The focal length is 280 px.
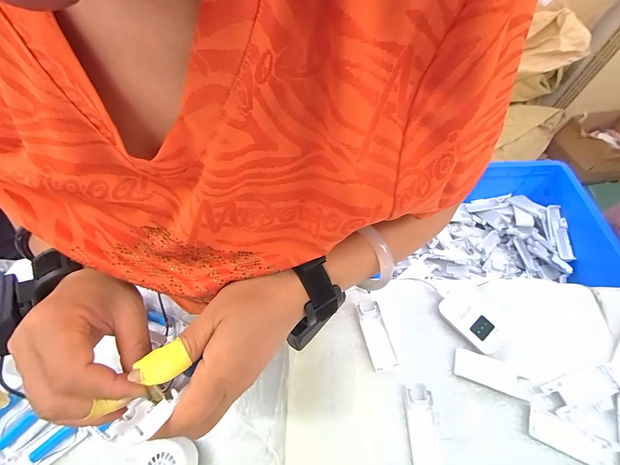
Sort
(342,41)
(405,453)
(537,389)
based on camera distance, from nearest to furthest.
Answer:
(342,41) < (405,453) < (537,389)

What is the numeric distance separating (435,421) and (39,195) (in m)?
0.501

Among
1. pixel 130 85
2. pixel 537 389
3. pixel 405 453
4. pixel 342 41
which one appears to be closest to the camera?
pixel 342 41

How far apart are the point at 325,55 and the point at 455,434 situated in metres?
0.476

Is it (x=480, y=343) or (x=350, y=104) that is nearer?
(x=350, y=104)

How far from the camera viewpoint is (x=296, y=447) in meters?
0.368

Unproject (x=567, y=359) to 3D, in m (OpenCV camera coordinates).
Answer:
(0.391, 0.192, 0.423)

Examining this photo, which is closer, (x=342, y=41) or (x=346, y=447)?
(x=342, y=41)

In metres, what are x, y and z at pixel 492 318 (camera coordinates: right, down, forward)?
(0.300, 0.141, 0.458)

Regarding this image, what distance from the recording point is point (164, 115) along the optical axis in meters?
0.160

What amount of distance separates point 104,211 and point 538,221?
92.0 cm

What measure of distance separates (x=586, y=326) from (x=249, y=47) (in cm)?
62.6

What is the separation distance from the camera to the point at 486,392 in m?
0.408

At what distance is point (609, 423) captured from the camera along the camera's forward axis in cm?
39.0

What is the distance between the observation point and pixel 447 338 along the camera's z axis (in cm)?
44.1

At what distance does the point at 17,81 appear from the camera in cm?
14.0

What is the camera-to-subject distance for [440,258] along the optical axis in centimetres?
66.7

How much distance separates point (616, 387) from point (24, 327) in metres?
0.676

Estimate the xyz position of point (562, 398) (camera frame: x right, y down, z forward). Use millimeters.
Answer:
(361, 238, 399)

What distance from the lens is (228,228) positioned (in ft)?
0.643

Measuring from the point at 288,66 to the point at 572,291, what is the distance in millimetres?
622

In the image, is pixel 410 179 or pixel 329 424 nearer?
pixel 410 179

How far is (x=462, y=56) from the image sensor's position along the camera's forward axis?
126 mm
